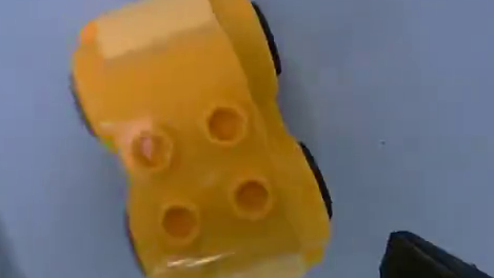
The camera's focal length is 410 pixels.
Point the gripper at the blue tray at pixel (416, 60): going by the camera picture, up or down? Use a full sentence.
Per the wrist feed, pointing the jaws at the blue tray at pixel (416, 60) needs a move up.
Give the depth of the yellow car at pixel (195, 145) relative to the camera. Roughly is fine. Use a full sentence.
Along the camera's viewing axis, the yellow car at pixel (195, 145) is 100 millimeters out.
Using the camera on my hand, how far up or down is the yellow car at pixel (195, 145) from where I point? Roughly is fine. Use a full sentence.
Aligning the fingers with the yellow car at pixel (195, 145), as seen in the wrist camera, takes a vertical move of 21 millimeters up.
